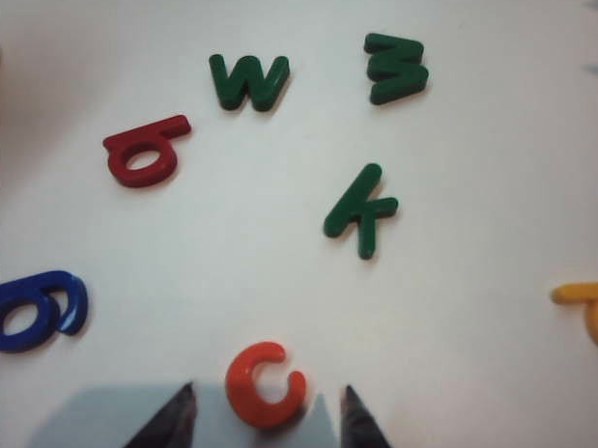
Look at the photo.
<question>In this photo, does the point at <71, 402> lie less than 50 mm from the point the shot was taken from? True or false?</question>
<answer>False.</answer>
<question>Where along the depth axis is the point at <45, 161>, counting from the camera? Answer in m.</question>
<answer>The point at <45, 161> is at a depth of 0.169 m.</answer>
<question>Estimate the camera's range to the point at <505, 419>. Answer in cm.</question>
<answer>The distance between the lens and the point at <505, 419> is 12.8 cm.</answer>
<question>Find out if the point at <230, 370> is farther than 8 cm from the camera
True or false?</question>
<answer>True.</answer>
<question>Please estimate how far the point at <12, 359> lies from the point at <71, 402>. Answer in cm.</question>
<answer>The point at <71, 402> lies at a distance from the point at <12, 359> of about 2.5 cm.</answer>
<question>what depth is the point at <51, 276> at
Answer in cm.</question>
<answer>In camera coordinates, the point at <51, 276> has a depth of 14.5 cm.</answer>
